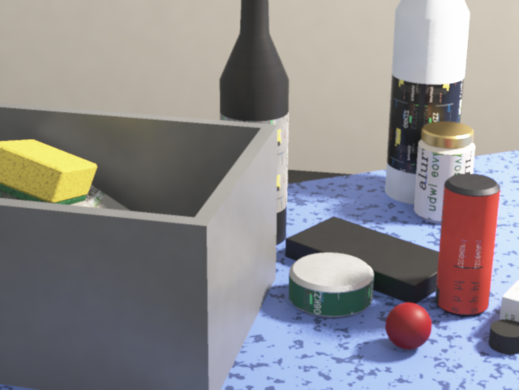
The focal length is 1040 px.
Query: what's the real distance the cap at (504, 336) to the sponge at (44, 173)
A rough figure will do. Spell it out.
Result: forty-four centimetres
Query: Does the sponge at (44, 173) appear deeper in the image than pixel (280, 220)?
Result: no
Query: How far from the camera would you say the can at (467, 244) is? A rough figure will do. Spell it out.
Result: ninety-nine centimetres
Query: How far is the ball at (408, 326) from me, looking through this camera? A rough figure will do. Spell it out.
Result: ninety-four centimetres
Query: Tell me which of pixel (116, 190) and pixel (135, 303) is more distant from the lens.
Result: pixel (116, 190)
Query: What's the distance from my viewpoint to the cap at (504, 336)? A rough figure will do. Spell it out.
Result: ninety-five centimetres
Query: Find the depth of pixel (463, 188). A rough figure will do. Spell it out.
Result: ninety-eight centimetres
